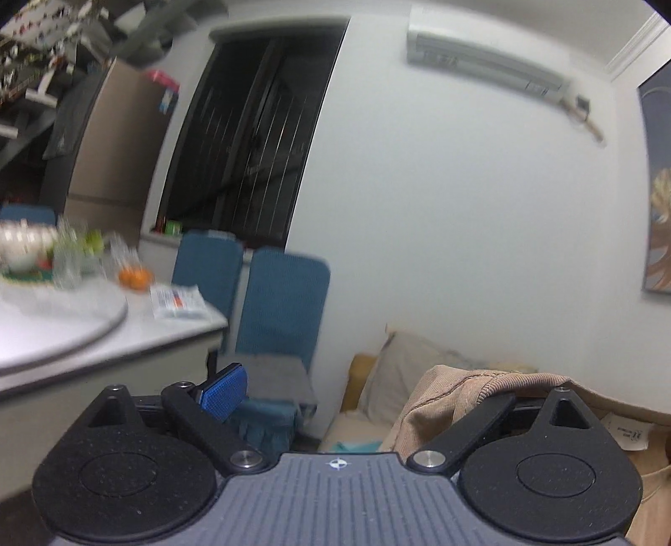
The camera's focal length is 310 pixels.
Give me the depth of the spot at pixel (571, 200). Answer in mm.
Answer:
1086 mm
Is the spot at pixel (136, 340) more in the foreground than the spot at pixel (475, 250)? Write 1 for yes and 0 for no.
Answer:
1
Is a white table visible? Write 1 for yes and 0 for no.
Answer:
1
